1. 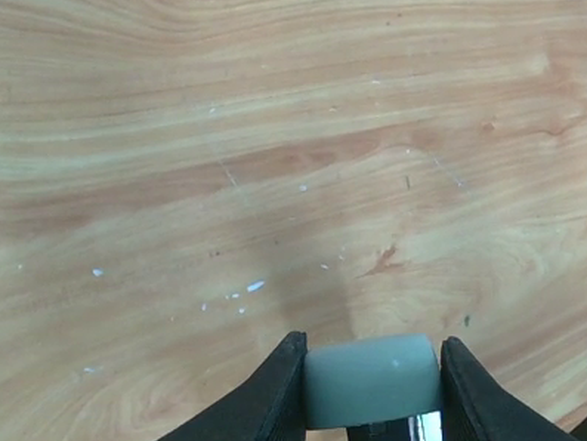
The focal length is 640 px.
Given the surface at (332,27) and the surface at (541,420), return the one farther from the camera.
Out of the surface at (332,27) and the surface at (541,420), the one further from the camera is the surface at (332,27).
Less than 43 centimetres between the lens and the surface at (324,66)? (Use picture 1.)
yes
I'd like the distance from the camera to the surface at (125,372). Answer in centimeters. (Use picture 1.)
The surface at (125,372) sits 27.7 centimetres from the camera.
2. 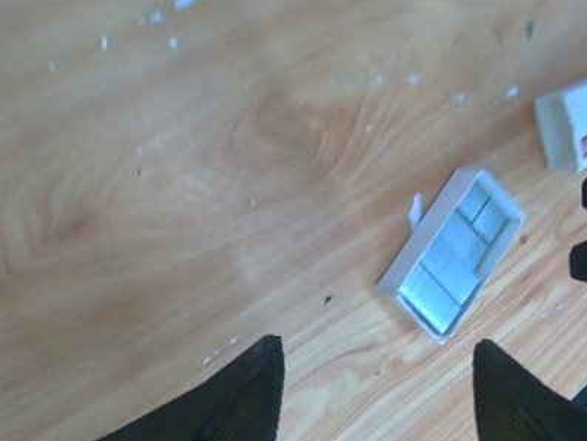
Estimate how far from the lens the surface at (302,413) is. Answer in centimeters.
From the look of it, the surface at (302,413) is 21.2 centimetres from the camera.
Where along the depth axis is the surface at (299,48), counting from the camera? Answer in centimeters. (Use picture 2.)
The depth of the surface at (299,48) is 20.3 centimetres.
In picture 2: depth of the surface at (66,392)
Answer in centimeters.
The range from the camera to the surface at (66,392) is 18.1 centimetres.
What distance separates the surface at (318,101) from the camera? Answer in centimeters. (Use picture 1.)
From the lens, the surface at (318,101) is about 33.0 centimetres away.
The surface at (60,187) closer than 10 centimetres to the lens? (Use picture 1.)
no
